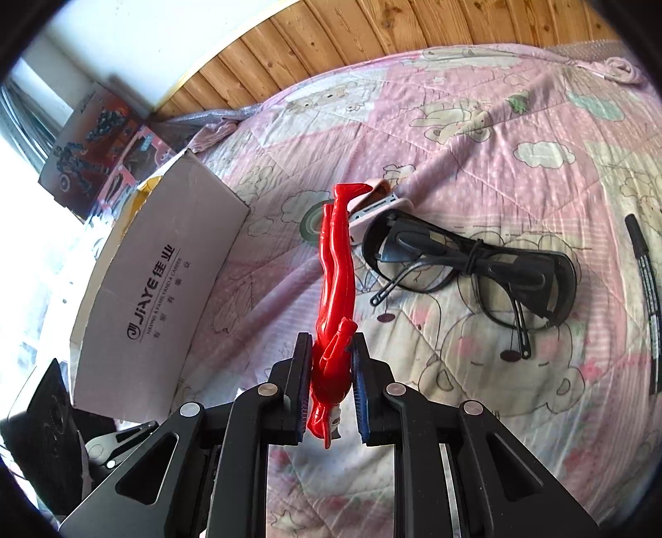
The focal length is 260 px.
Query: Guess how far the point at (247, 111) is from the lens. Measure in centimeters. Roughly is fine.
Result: 58
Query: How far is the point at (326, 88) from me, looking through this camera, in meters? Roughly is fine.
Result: 0.43
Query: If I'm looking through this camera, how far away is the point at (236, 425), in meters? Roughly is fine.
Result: 0.06
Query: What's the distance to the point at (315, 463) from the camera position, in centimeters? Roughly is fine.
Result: 14
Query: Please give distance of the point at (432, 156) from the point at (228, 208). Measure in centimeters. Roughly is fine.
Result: 24
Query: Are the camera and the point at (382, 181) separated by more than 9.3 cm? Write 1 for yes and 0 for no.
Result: 1
